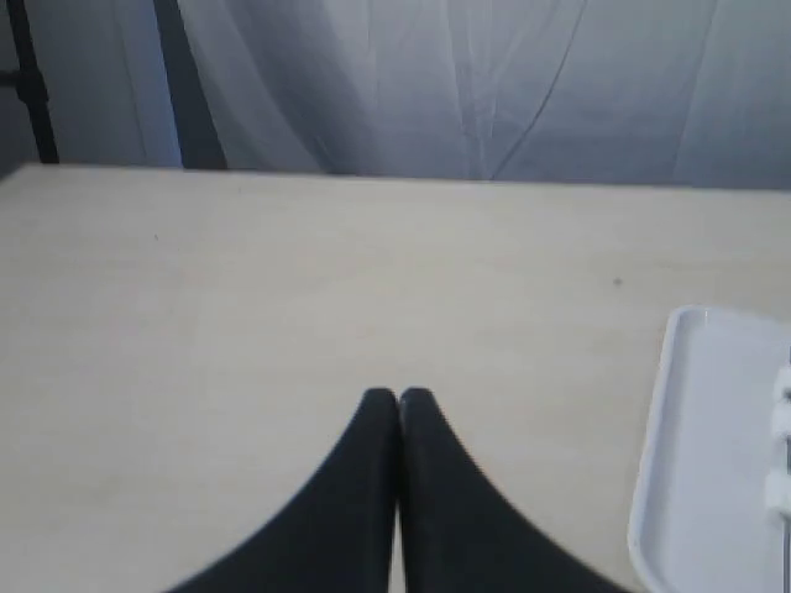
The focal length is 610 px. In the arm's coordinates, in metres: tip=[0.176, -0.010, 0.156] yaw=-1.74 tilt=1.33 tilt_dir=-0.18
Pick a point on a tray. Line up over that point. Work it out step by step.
Tray: at (705, 536)
Spot straight below the gripper: below the image
Offset right in the image ~ 0.164 m
Offset up in the image ~ 0.100 m
Image right, in the arm's axes = (cos(yaw), sin(yaw)) = (cos(-1.74), sin(-1.74)) = (-0.168, -0.986)
Image up, in the arm's axes = (-sin(yaw), cos(yaw)) = (0.986, -0.168)
Move = offset right * image right + offset up * image up = 0.164 * (-0.168, -0.986) + 0.100 * (0.986, -0.168) = (0.071, -0.179) m
Goal = tip + move = (0.176, -0.010) + (0.071, -0.179) = (0.247, -0.189) m
Length of the move = sqrt(0.071**2 + (-0.179)**2) = 0.193 m
Lined up already (within 0.02 m)? 0.193 >= 0.02, so no
